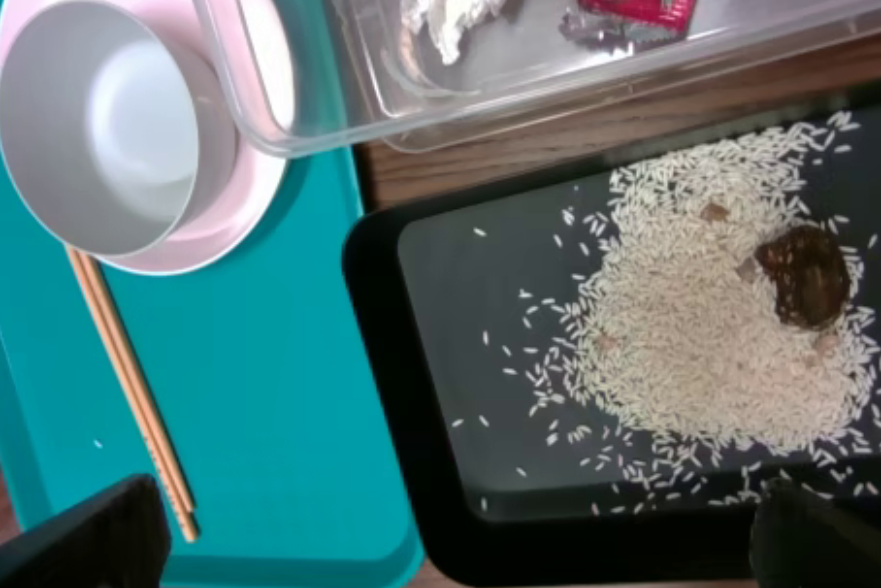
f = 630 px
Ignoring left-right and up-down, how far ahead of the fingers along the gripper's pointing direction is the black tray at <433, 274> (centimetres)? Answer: Roughly 21.6 cm.
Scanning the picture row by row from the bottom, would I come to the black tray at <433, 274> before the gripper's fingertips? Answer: No.
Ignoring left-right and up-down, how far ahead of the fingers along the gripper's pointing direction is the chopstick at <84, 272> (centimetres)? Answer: Roughly 27.1 cm.
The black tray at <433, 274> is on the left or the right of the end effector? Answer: Easy: left.
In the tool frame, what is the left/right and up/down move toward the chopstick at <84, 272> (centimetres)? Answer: To line the gripper up with the chopstick at <84, 272> in its own frame, it should move 22.6 cm to the left and 8.1 cm down.
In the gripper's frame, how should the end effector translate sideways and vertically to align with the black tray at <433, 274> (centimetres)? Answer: Move 1.3 cm to the left and 5.7 cm down.
